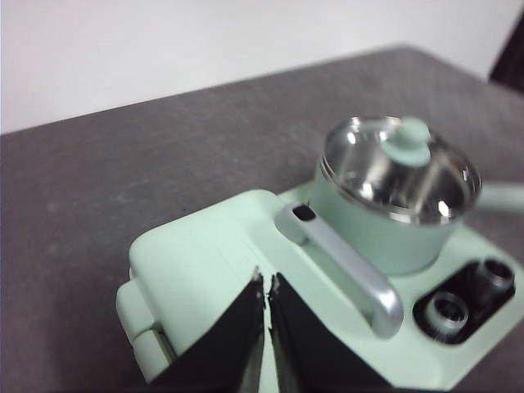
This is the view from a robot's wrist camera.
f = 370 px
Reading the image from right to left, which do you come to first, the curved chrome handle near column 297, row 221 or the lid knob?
the lid knob
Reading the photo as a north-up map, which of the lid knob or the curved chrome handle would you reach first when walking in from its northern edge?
the lid knob
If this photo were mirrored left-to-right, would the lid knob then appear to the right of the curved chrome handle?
no
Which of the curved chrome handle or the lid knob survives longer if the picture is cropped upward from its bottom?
the lid knob
